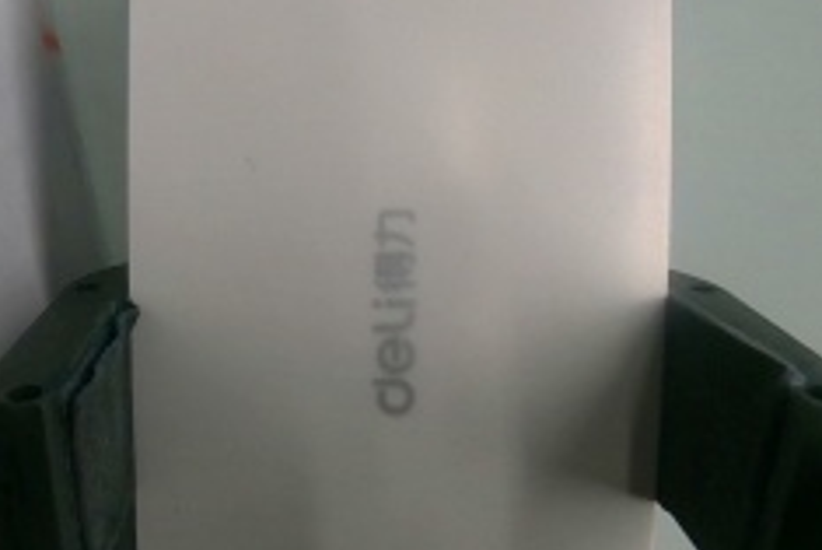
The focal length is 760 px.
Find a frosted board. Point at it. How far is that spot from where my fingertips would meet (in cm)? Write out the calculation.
Where the fingertips would meet: pixel (384, 341), depth ≈ 11.2 cm
Frosted board: pixel (400, 33), depth ≈ 8.6 cm
Forward = object depth - fingertip depth = 8.6 - 11.2 = -2.6 cm
Right of the fingertips ≈ 0.0 cm
Down from the fingertips ≈ -3.6 cm
Total distance = √(forward² + right² + down²) = √((-2.6)² + 0.0² + (-3.6)²) = 4.4 cm
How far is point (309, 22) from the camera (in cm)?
8.6
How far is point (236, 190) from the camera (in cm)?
8.7
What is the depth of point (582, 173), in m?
0.086
